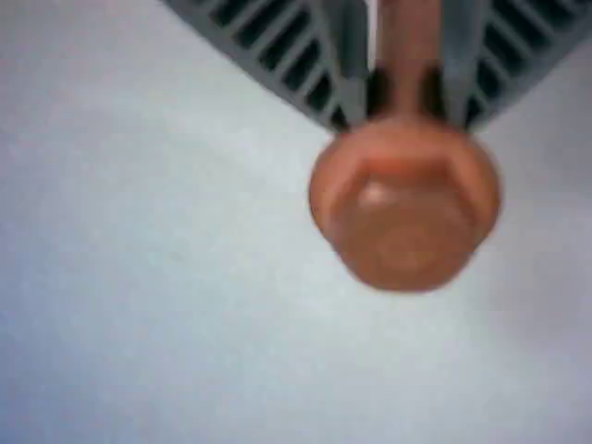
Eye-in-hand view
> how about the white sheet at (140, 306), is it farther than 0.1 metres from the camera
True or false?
True
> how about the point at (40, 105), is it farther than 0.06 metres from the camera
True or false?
True
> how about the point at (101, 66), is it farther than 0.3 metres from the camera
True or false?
False
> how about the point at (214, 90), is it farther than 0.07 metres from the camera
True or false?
True
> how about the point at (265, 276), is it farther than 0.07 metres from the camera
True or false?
True
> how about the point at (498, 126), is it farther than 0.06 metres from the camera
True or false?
True
